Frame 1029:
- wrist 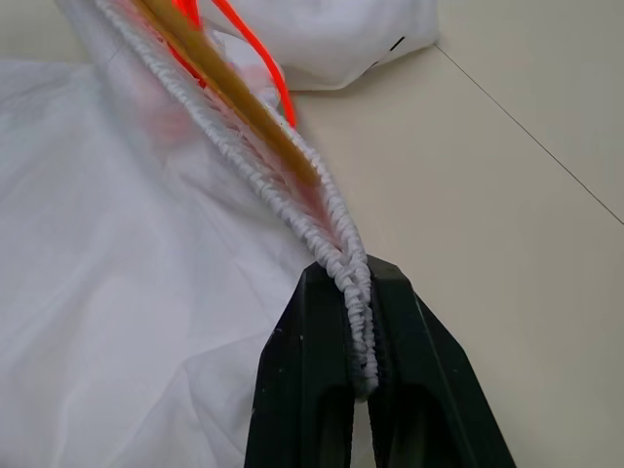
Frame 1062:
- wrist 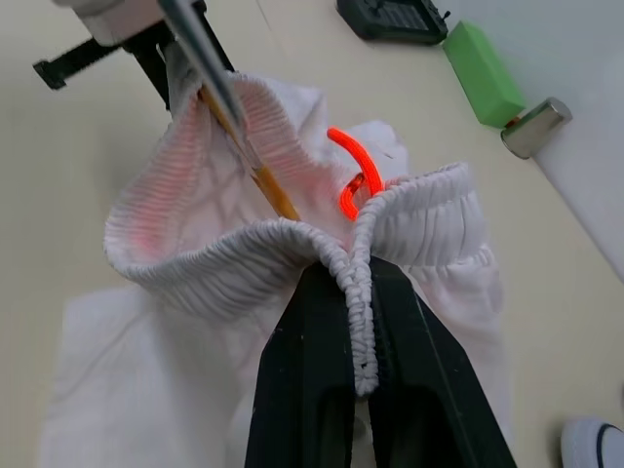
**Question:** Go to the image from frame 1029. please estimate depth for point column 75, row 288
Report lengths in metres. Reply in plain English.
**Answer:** Looking through the camera, point column 75, row 288 is about 0.161 m away.

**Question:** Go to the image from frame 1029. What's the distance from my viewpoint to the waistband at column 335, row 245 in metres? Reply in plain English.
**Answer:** The estimated depth of the waistband at column 335, row 245 from the camera is 0.078 m.

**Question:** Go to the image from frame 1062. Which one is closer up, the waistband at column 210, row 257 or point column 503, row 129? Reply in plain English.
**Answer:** Between the waistband at column 210, row 257 and point column 503, row 129, the one that comes first in depth is the waistband at column 210, row 257.

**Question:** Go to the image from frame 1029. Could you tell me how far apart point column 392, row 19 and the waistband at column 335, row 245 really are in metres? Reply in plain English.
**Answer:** The waistband at column 335, row 245 lies at a distance from point column 392, row 19 of about 0.225 m.

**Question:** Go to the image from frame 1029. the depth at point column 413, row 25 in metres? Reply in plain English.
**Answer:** Looking through the camera, point column 413, row 25 is about 0.259 m away.

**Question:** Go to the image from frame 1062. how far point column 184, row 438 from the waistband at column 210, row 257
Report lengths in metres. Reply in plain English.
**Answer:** As the crow flies, point column 184, row 438 to the waistband at column 210, row 257 is 0.165 m.

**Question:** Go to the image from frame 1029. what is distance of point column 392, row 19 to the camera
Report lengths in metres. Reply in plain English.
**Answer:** From where the picture was taken, point column 392, row 19 is about 0.247 m away.

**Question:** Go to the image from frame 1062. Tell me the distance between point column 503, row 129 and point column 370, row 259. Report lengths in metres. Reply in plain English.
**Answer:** Taking depth into account, point column 503, row 129 and point column 370, row 259 are 0.638 m apart.

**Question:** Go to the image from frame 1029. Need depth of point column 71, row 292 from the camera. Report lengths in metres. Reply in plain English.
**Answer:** The camera's distance to point column 71, row 292 comes out to 0.160 m.

